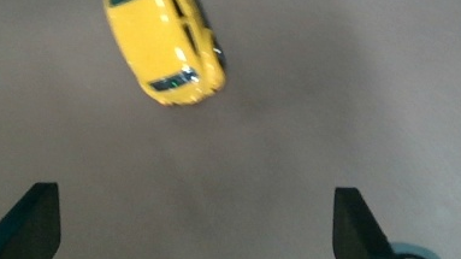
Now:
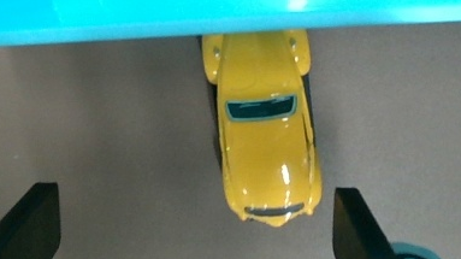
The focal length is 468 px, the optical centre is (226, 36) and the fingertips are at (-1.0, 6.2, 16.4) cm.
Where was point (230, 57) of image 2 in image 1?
out of view
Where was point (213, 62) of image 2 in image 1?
out of view
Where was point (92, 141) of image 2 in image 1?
[33, 71]
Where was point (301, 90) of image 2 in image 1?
out of view
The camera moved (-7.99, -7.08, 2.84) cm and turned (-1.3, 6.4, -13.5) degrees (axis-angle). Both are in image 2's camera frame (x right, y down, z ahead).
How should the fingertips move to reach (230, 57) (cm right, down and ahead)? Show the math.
In image 1: out of view, so can't triangulate
Estimated depth: about 20.4 cm
Right of the camera = (x - centre x) * depth / focal length = (230 - 226) * 20.4 / 468 = 0.2 cm
Down from the camera = (y - centre y) * depth / focal length = (57 - 36) * 20.4 / 468 = 0.9 cm
From the fingertips = (right, down, depth) - fingertips = (0.2, 0.9, 20.4) - (-1.0, 6.2, 16.4) = (1.2, -5.3, 4.0) cm
Would the fingertips close on that exact spot? no
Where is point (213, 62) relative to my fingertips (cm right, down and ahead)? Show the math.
In image 1: out of view, so can't triangulate
Estimated depth: about 20.7 cm
Right of the camera = (x - centre x) * depth / focal length = (213 - 226) * 20.7 / 468 = -0.6 cm
Down from the camera = (y - centre y) * depth / focal length = (62 - 36) * 20.7 / 468 = 1.1 cm
From the fingertips = (right, down, depth) - fingertips = (-0.6, 1.1, 20.7) - (-1.0, 6.2, 16.4) = (0.4, -5.1, 4.3) cm
Would the fingertips close on that exact spot? no
